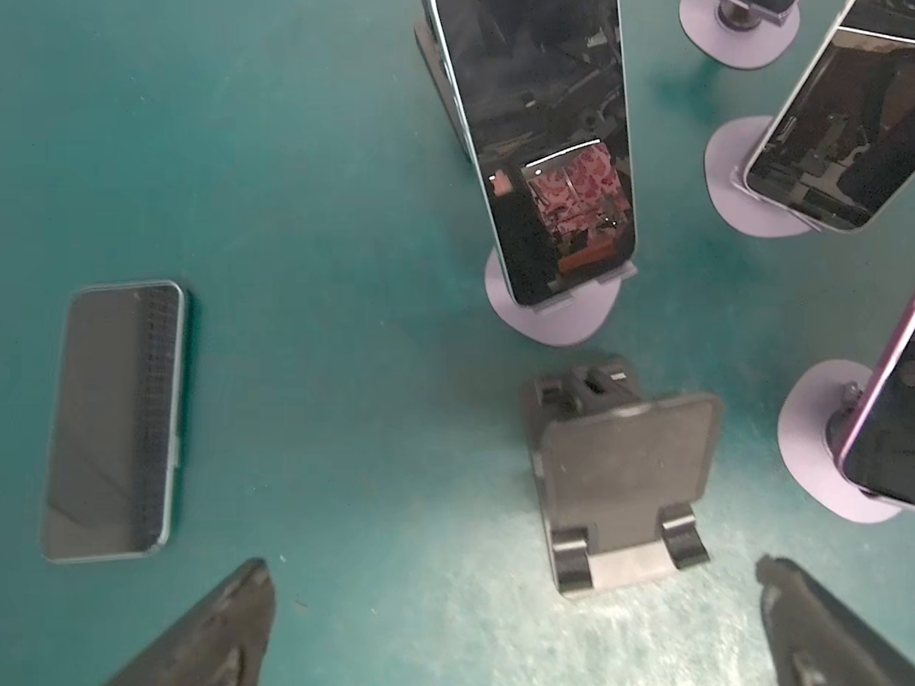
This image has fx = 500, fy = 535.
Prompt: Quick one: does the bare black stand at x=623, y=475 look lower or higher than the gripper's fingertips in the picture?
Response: higher

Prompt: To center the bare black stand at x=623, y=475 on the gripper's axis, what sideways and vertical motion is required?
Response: right: 46 mm; down: 57 mm

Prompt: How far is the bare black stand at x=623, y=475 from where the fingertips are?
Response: 114 mm

